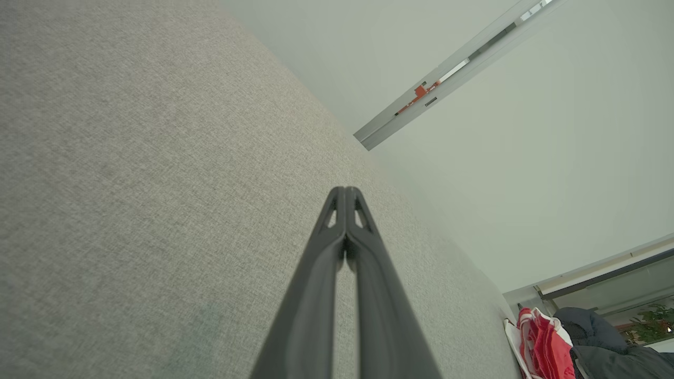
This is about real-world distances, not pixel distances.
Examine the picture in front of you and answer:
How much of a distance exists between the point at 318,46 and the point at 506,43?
46.0 centimetres

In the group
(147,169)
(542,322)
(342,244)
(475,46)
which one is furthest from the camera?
(475,46)

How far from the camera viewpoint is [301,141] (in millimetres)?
305

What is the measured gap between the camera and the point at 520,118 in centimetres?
70.1

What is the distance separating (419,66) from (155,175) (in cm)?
66.4

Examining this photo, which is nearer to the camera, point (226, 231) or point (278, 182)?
point (226, 231)

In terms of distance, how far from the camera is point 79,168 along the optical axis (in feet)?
0.448

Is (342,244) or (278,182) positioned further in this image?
(278,182)

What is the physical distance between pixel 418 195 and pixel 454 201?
0.411ft

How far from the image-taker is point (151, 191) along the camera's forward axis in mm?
158

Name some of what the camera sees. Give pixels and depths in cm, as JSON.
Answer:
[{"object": "garment", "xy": [545, 345], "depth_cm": 44.8}]

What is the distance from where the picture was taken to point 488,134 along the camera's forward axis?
73.8 centimetres

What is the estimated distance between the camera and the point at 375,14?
607 millimetres

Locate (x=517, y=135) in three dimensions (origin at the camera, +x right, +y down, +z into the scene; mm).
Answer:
(518, -133, 727)

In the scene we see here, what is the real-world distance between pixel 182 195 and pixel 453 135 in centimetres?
74.7

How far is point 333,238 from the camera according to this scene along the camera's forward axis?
7.6 cm

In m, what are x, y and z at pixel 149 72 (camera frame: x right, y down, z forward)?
(-0.149, -0.087, 0.201)

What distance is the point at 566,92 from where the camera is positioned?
648 mm
